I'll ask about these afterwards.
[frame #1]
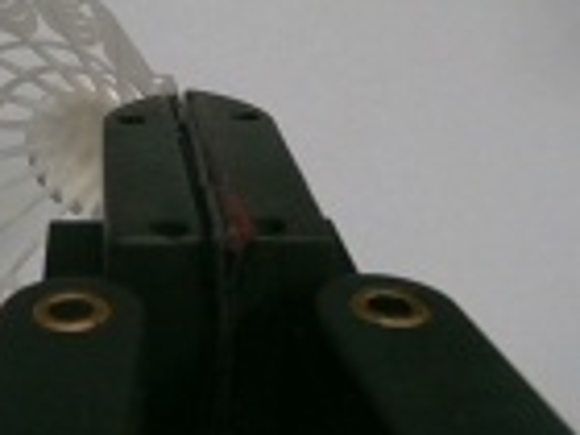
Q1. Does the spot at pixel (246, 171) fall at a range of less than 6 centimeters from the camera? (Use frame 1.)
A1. No.

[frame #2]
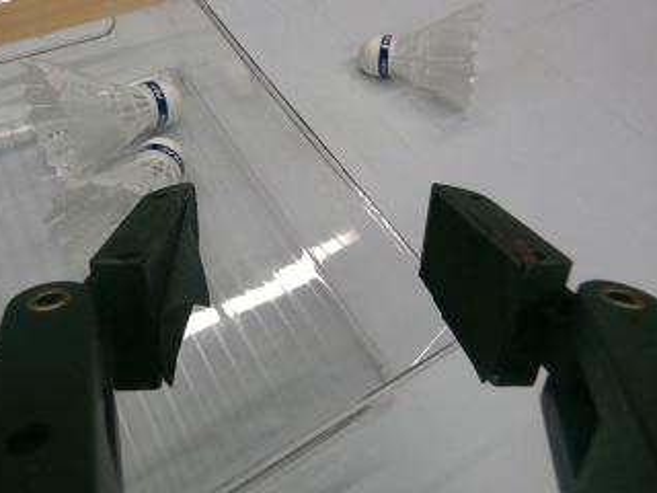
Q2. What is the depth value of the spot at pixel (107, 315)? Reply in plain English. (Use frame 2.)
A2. 7.7 centimeters.

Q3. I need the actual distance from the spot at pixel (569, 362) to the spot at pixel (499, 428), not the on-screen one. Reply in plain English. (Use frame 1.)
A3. Close to 31.0 centimeters.

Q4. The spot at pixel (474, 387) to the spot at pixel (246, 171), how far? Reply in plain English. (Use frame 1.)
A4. About 4.2 centimeters, straight-line.

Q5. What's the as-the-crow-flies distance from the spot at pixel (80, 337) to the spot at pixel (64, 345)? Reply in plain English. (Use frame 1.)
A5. It comes to 0.2 centimeters.

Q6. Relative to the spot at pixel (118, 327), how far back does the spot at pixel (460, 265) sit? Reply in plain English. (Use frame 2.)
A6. The spot at pixel (460, 265) is farther by 2.2 centimeters.

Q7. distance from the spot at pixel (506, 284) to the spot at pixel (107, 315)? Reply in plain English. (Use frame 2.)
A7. Looks like 7.4 centimeters.

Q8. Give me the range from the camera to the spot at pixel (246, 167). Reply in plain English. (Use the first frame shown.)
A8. It's roughly 10.8 centimeters from the lens.

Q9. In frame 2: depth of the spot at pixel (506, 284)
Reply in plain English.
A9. I'd estimate 8.6 centimeters.

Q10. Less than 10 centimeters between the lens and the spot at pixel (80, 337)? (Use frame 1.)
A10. Yes.

